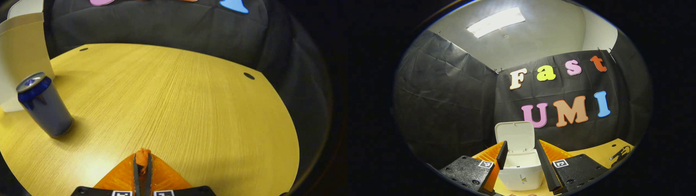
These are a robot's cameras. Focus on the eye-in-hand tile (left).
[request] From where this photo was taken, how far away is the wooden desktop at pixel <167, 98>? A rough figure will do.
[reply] 0.28m.
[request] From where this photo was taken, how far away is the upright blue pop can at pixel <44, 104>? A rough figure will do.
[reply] 0.11m.
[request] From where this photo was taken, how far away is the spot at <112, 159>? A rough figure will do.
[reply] 0.14m.
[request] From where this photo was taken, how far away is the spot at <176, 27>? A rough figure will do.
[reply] 0.66m.
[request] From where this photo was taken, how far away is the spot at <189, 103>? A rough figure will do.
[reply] 0.28m.
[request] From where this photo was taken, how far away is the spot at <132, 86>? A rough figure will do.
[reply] 0.30m.
